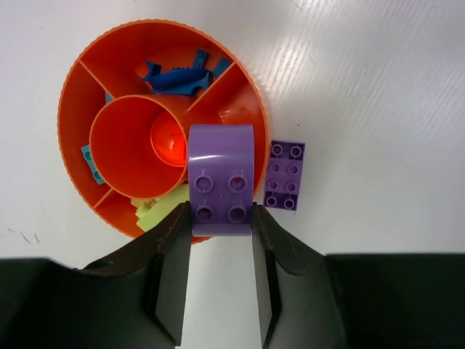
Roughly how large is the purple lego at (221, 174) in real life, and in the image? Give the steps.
True size ~ 5.5 cm
Edges: (221, 125), (221, 234)
Size in the image = 234 - 125 = 109 px
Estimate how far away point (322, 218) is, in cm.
27.7
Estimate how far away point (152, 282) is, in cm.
7.5
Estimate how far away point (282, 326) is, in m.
0.07
